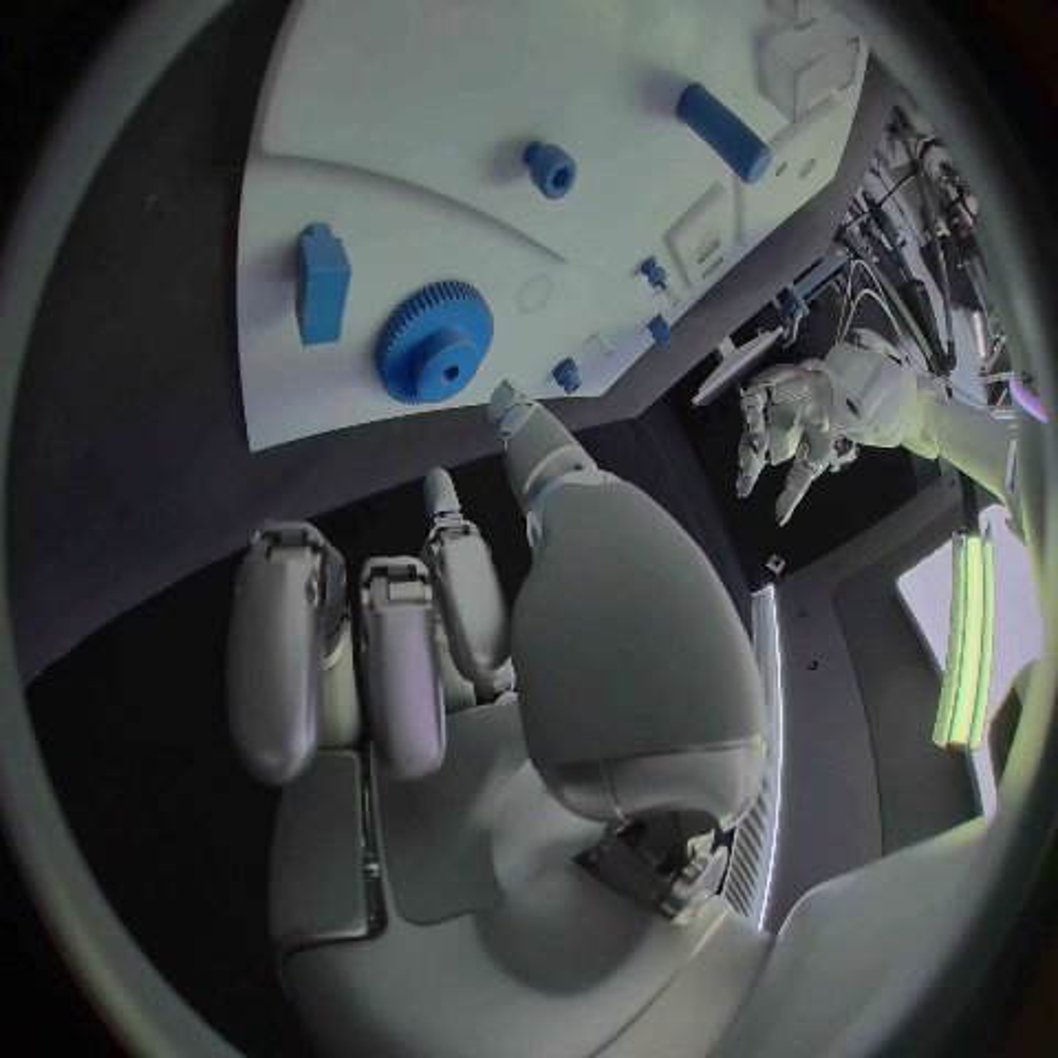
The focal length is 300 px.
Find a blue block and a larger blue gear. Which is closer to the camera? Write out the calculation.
Blue block: pixel (325, 274), depth: about 5.6 cm
Larger blue gear: pixel (430, 347), depth: about 11.6 cm
Compare the depths: 5.6 < 11.6
Closer: blue block
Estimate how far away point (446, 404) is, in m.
0.204
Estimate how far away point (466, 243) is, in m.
0.099
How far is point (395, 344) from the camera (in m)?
0.110
